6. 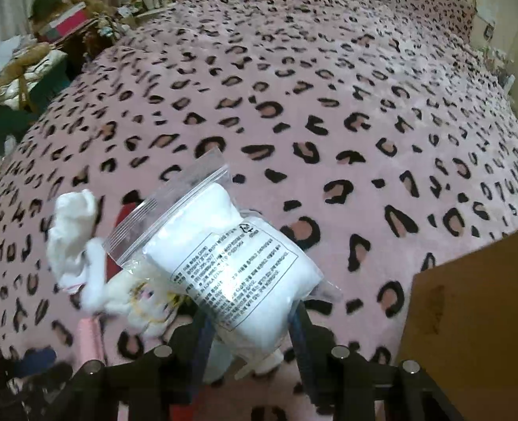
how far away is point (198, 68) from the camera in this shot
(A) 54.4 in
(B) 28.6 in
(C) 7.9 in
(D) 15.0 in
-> (D) 15.0 in
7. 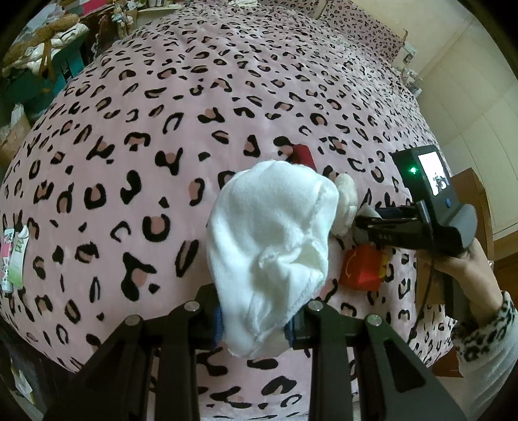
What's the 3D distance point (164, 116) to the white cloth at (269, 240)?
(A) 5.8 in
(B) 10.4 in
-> (B) 10.4 in
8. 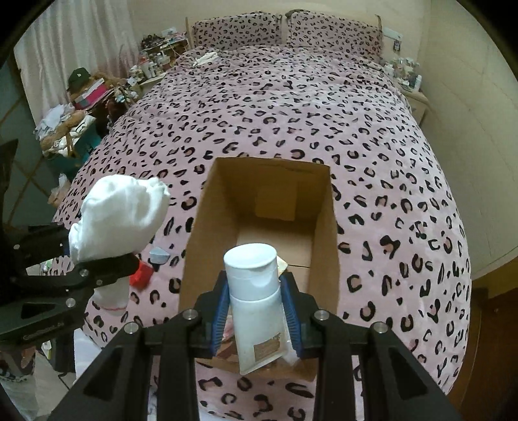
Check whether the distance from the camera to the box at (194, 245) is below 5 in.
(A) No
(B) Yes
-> (A) No
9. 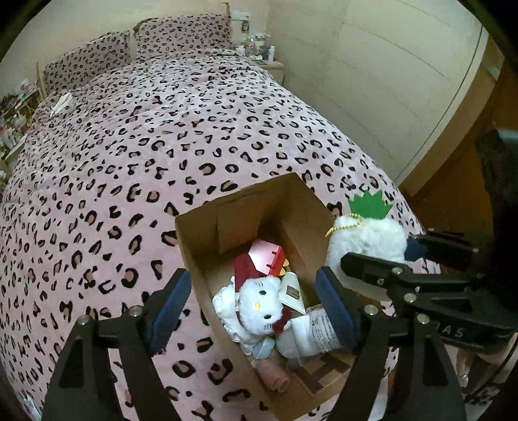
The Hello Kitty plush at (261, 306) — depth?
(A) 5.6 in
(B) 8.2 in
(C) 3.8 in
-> (B) 8.2 in
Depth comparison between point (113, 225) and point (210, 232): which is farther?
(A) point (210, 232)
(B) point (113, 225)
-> (B) point (113, 225)
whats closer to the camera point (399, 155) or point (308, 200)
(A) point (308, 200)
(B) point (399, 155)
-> (A) point (308, 200)
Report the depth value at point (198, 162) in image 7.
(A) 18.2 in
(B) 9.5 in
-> (B) 9.5 in
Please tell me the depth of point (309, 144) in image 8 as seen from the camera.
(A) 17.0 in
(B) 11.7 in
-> (A) 17.0 in
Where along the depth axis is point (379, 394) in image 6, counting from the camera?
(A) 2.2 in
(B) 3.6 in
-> (A) 2.2 in
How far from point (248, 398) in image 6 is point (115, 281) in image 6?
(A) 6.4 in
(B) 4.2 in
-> (A) 6.4 in
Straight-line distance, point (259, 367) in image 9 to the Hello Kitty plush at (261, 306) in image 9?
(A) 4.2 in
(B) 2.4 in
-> (A) 4.2 in
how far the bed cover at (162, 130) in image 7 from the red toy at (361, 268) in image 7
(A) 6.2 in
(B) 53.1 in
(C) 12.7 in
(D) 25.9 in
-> (C) 12.7 in
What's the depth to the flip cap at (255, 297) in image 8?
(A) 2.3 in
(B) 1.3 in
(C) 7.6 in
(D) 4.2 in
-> (D) 4.2 in
